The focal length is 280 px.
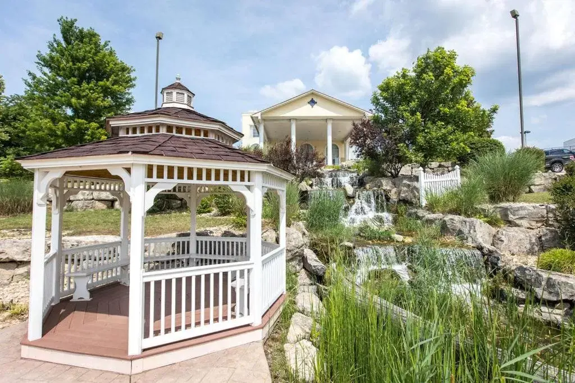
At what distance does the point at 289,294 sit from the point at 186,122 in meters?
3.92

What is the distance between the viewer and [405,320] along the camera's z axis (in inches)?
109

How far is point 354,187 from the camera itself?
15203 millimetres

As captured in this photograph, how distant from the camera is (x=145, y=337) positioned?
378 centimetres

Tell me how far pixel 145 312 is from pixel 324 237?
17.8ft

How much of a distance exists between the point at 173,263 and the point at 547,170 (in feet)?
68.2

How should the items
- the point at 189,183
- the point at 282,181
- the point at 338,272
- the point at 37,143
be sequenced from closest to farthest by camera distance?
the point at 338,272, the point at 189,183, the point at 282,181, the point at 37,143

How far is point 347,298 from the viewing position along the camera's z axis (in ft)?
9.70

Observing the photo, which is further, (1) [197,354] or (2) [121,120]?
(2) [121,120]

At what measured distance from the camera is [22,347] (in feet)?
11.8

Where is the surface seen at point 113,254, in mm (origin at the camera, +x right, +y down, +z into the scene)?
(-3907, 1422, 6273)

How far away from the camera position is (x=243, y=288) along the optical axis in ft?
14.9

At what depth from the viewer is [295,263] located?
24.6 feet

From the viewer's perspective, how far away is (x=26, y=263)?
6324 mm

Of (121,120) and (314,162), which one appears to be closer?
(121,120)

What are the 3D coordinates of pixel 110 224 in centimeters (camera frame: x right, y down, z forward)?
(-629, 116, 995)

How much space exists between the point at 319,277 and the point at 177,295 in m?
3.62

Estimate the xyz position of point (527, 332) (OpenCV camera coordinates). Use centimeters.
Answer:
(184, 108, 214)

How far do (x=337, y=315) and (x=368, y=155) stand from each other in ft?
41.6

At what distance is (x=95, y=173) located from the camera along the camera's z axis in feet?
18.0

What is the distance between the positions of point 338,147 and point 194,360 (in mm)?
26185

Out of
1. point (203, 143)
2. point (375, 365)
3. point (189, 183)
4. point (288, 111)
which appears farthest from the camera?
point (288, 111)

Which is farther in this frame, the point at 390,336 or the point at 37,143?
the point at 37,143
